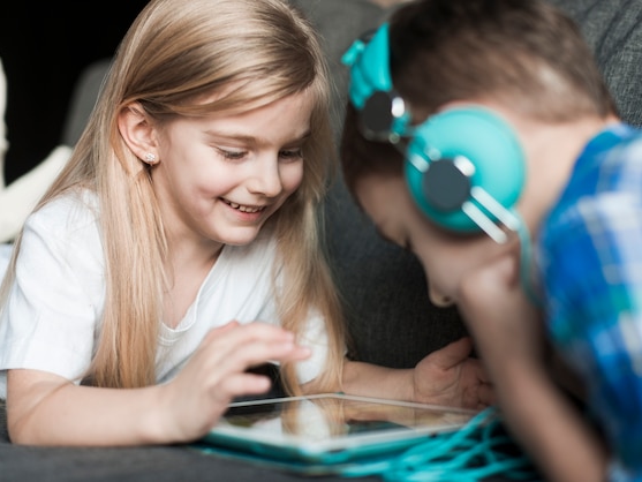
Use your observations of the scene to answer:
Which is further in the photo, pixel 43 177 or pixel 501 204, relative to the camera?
pixel 43 177

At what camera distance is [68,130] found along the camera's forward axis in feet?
6.77

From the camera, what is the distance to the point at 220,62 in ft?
3.78

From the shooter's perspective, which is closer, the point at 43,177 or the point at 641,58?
the point at 641,58

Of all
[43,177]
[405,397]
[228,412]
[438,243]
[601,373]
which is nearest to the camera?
[601,373]

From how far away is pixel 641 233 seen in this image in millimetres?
640

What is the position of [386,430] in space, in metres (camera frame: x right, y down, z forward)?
(0.06, 0.18, 0.89)

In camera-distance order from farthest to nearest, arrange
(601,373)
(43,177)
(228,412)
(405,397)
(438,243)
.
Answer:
(43,177), (405,397), (228,412), (438,243), (601,373)

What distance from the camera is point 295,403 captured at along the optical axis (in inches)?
42.1

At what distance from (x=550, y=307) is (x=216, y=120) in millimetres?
609

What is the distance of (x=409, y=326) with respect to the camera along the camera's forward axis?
1298 millimetres

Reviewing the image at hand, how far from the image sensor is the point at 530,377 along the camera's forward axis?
743mm

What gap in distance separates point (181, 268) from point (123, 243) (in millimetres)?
158

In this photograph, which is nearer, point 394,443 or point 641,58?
point 394,443

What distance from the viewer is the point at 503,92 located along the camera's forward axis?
77 cm

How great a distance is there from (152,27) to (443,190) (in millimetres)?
631

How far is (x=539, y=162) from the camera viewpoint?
767 mm

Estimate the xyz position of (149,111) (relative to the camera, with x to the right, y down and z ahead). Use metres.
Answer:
(-0.23, -0.17, 1.24)

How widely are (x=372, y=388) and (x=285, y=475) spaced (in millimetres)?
464

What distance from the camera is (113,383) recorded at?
1.20m

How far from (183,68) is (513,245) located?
558 millimetres

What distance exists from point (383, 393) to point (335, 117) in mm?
496

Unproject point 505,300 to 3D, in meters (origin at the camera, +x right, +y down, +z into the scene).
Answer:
(0.15, 0.05, 0.76)
